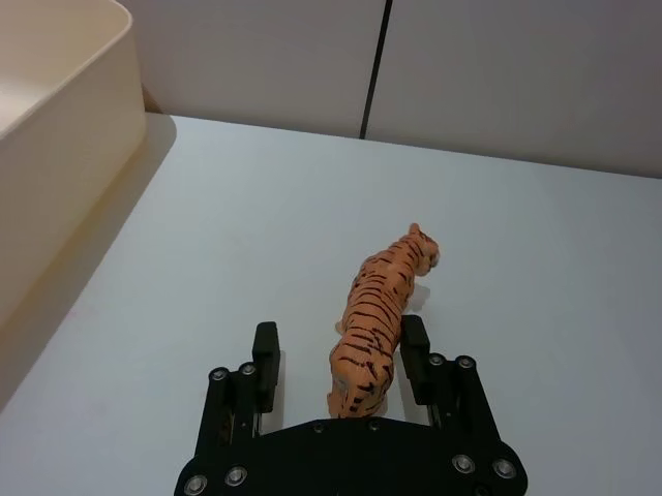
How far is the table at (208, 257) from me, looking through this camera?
Roughly 24.2 centimeters.
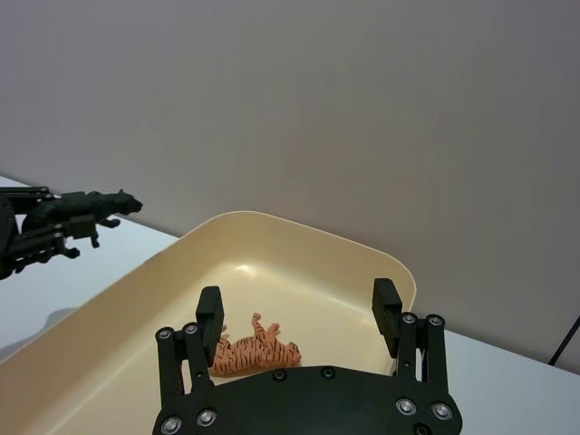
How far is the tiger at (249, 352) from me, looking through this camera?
Roughly 35.1 centimeters.
